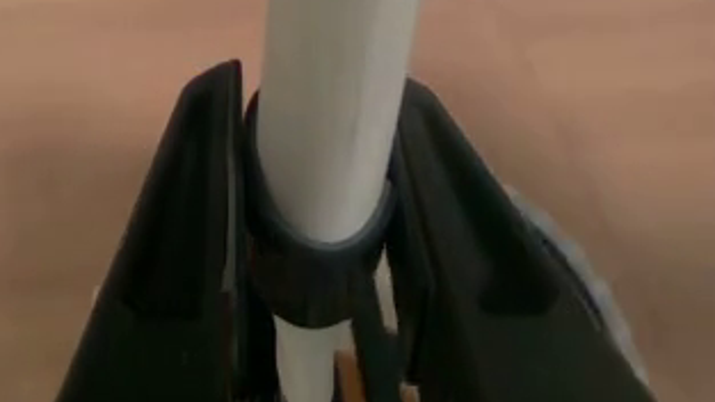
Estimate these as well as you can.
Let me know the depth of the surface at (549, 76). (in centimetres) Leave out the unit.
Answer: 53.5
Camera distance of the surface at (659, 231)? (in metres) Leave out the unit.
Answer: 0.468
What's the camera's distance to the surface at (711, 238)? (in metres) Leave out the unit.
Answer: 0.454
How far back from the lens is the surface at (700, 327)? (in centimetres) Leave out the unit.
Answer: 43.7
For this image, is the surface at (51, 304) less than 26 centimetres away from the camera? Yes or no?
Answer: No
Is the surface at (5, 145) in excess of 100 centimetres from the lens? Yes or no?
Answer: No
